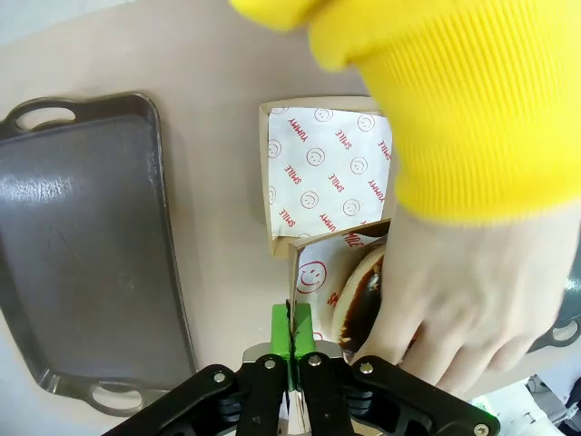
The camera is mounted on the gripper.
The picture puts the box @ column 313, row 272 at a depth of 14.4 cm.
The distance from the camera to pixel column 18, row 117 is 25.0 cm.
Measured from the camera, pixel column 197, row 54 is 27.9 cm away.
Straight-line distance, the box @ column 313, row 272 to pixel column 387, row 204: 21.6 cm.
